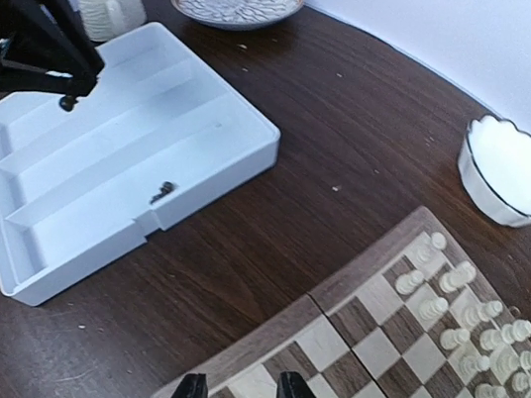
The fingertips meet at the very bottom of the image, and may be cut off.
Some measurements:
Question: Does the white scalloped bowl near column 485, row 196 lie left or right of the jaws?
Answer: right

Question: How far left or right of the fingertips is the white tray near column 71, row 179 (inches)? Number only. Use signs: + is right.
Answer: -6.3

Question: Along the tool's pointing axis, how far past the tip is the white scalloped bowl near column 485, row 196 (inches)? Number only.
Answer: 7.8

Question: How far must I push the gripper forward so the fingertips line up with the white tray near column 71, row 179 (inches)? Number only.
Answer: 8.6

